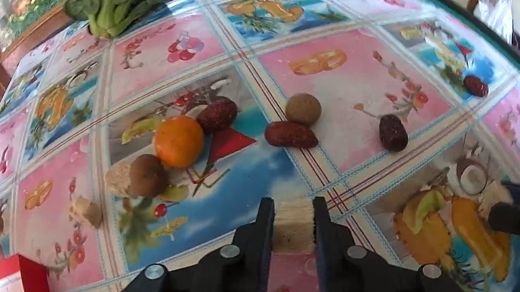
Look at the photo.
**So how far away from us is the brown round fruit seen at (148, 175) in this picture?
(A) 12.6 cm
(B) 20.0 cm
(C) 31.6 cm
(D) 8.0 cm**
A

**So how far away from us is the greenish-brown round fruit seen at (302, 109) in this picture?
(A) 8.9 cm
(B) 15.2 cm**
B

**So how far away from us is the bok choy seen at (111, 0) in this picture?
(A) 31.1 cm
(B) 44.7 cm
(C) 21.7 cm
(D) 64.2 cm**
C

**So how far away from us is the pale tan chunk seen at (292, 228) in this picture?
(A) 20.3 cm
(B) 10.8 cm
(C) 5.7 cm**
B

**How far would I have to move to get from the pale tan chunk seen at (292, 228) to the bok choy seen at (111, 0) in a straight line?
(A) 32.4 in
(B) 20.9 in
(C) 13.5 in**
C

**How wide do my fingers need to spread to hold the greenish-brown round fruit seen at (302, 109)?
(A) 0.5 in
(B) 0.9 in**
B

